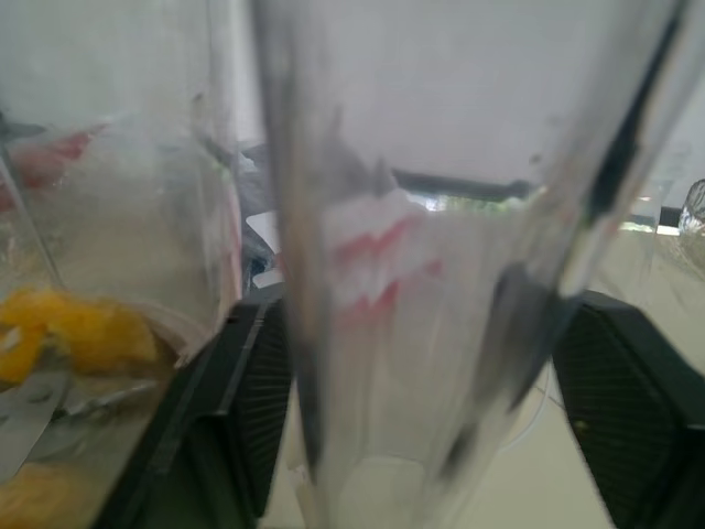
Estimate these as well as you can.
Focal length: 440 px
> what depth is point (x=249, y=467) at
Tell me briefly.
From the viewpoint of this photo, point (x=249, y=467) is 6.4 cm away.
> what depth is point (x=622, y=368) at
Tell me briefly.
From the viewpoint of this photo, point (x=622, y=368) is 6.8 cm away.
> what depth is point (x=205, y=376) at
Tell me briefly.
From the viewpoint of this photo, point (x=205, y=376) is 6.3 cm away.
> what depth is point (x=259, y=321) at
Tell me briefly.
From the viewpoint of this photo, point (x=259, y=321) is 7.3 cm away.
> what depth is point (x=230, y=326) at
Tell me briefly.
From the viewpoint of this photo, point (x=230, y=326) is 7.4 cm away.
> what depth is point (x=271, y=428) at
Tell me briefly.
From the viewpoint of this photo, point (x=271, y=428) is 7.2 cm away.
